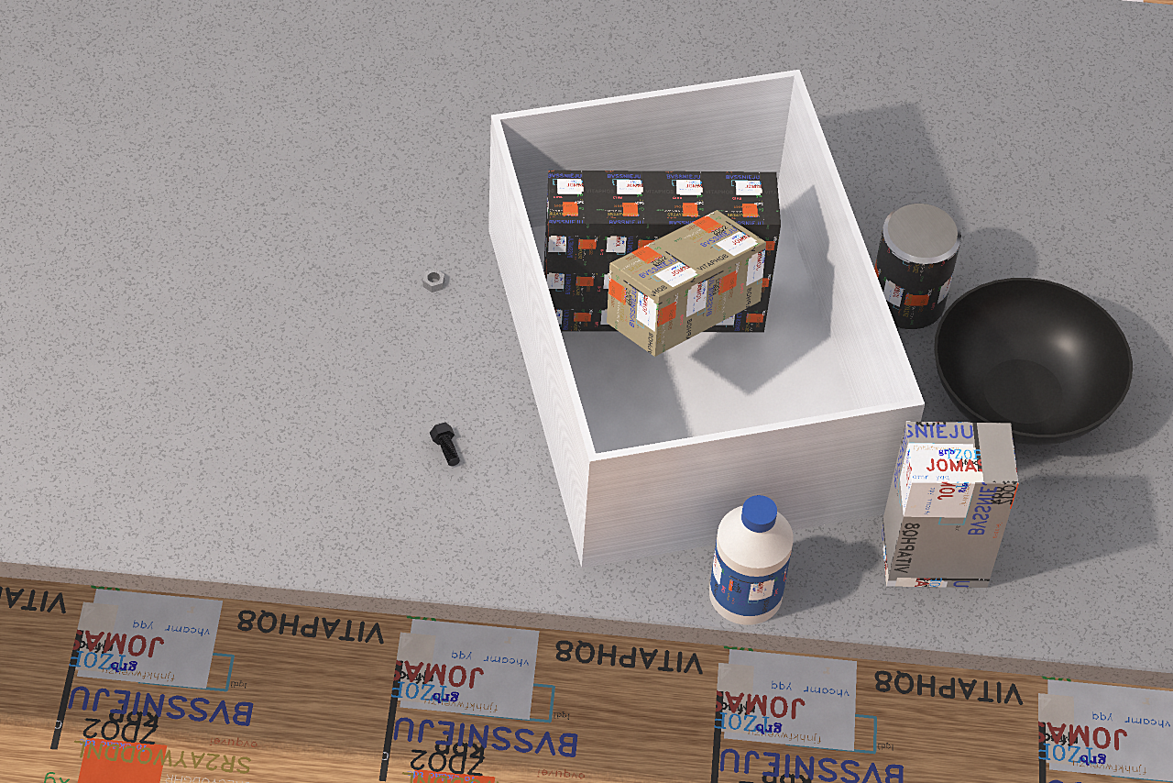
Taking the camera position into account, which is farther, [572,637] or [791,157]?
[572,637]

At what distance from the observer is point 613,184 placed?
2.526m

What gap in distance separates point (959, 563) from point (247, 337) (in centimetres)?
70.6

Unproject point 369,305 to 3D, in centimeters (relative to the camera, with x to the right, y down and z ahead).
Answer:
(-20.8, -8.2, 264.2)

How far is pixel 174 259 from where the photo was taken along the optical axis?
266.6 cm

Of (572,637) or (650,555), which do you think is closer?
(650,555)

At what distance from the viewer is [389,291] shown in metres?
2.654

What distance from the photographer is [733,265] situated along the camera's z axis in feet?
8.070

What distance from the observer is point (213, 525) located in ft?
8.161

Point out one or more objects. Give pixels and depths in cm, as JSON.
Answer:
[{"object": "can", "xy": [917, 263], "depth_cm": 256.6}]

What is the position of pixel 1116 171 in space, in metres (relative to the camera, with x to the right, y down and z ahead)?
(0.537, -0.222, 2.782)

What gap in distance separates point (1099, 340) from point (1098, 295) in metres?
0.090

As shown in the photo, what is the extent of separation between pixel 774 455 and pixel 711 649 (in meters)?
0.854

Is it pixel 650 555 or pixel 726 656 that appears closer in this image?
pixel 650 555

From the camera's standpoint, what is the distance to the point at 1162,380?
263.0 centimetres

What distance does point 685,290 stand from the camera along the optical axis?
2428mm

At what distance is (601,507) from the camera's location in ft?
7.885

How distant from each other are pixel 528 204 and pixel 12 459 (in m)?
0.552
